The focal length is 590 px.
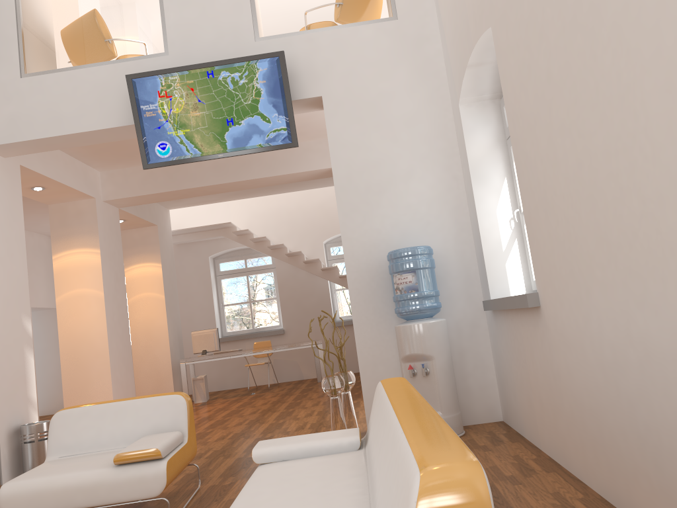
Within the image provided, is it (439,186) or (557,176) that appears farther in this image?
(439,186)

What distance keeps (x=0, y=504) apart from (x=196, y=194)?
17.6 ft

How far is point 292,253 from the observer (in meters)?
10.5

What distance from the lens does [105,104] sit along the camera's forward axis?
533cm

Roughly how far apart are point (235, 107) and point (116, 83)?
1.20m

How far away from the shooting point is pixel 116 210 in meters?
8.21

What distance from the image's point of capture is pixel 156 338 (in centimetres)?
959

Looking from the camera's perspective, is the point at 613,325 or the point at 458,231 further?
the point at 458,231

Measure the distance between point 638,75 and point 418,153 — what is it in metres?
3.25

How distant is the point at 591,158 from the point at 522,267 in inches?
94.7

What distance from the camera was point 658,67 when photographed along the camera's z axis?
1.78 metres

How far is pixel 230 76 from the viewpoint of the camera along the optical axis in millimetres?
5055

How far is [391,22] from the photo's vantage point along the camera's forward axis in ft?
17.3

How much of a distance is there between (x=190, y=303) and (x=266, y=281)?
8.04 ft

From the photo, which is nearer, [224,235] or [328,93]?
[328,93]

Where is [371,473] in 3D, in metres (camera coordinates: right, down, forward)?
(0.12, 0.84, 2.23)

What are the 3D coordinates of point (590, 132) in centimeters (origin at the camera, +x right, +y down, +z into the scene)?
(100, -48, 233)

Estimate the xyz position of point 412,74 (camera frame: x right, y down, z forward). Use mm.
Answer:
(655, -1595, 5210)

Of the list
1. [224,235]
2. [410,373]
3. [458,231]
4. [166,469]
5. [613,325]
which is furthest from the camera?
[224,235]

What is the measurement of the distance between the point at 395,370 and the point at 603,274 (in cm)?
276

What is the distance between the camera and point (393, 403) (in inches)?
84.7

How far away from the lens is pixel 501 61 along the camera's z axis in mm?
3432

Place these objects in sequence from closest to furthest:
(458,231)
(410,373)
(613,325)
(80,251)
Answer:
(613,325), (410,373), (458,231), (80,251)
